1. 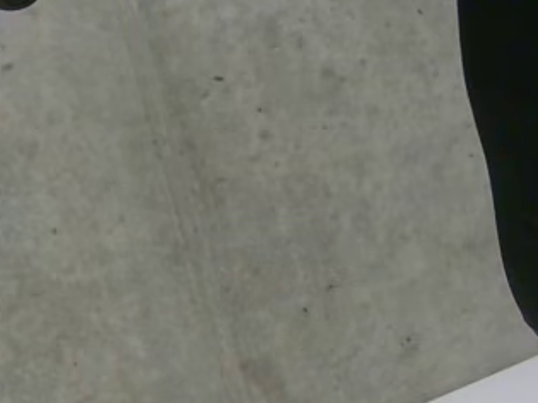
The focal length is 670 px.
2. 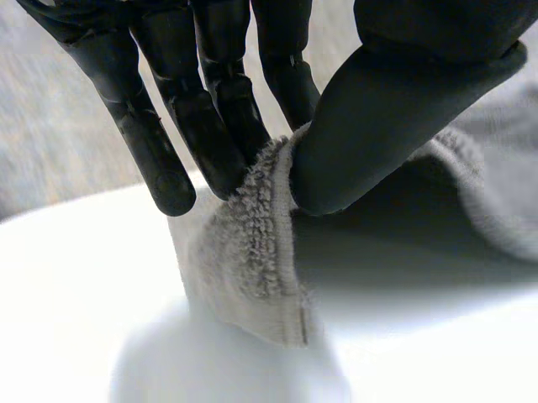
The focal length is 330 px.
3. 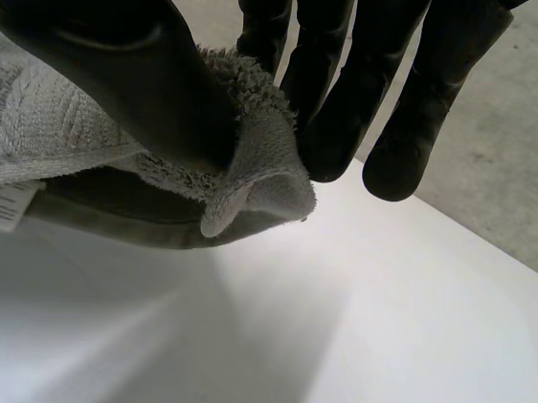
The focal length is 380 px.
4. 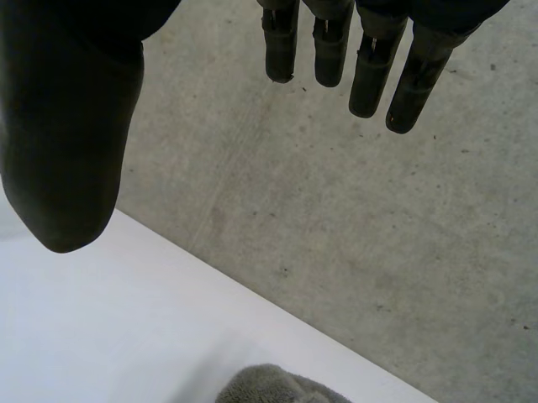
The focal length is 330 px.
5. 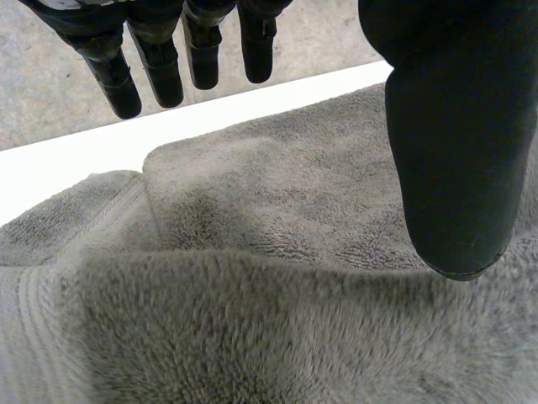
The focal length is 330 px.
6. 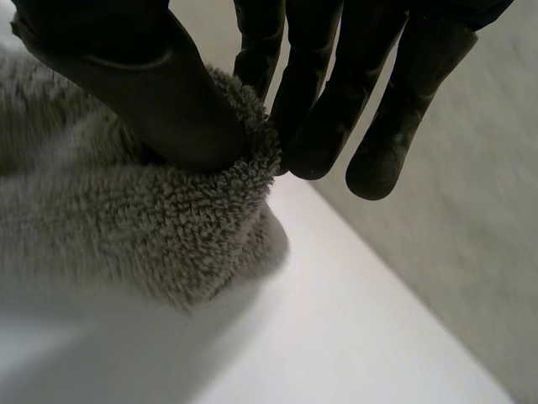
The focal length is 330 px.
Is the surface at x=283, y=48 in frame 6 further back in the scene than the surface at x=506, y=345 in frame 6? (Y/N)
Y
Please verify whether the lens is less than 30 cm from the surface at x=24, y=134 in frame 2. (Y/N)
N
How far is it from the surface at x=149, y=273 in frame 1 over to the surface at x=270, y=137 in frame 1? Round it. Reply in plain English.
A string stretched from the surface at x=149, y=273 in frame 1 to the surface at x=270, y=137 in frame 1 would measure 20 cm.
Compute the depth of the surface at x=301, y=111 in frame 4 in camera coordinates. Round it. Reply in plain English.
The image puts the surface at x=301, y=111 in frame 4 at a depth of 67 cm.
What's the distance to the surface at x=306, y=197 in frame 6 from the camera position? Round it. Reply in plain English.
The surface at x=306, y=197 in frame 6 appears at a camera distance of 63 cm.
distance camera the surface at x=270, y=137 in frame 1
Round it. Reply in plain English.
As far as I can tell, the surface at x=270, y=137 in frame 1 is 75 cm from the camera.
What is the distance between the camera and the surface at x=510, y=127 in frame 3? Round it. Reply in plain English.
The distance between the camera and the surface at x=510, y=127 in frame 3 comes out to 56 cm.
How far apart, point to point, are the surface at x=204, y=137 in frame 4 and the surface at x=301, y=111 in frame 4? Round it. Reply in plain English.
The distance of the surface at x=204, y=137 in frame 4 from the surface at x=301, y=111 in frame 4 is about 22 cm.
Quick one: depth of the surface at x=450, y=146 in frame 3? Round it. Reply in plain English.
The image puts the surface at x=450, y=146 in frame 3 at a depth of 60 cm.
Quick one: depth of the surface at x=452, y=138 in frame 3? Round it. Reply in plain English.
The camera is separated from the surface at x=452, y=138 in frame 3 by 60 cm.
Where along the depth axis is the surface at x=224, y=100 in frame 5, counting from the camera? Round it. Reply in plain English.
Measured from the camera, the surface at x=224, y=100 in frame 5 is 71 cm away.
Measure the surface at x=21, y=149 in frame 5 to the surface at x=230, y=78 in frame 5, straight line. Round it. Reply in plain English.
As the crow flies, the surface at x=21, y=149 in frame 5 to the surface at x=230, y=78 in frame 5 is 42 cm.
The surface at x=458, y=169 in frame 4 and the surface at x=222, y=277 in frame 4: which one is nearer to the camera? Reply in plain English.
Between the surface at x=222, y=277 in frame 4 and the surface at x=458, y=169 in frame 4, the nearer to the camera turns out to be the surface at x=458, y=169 in frame 4.
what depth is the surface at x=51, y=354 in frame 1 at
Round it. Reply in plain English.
Looking through the camera, the surface at x=51, y=354 in frame 1 is about 66 cm away.
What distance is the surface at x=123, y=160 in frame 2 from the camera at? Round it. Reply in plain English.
The depth of the surface at x=123, y=160 in frame 2 is 55 cm.
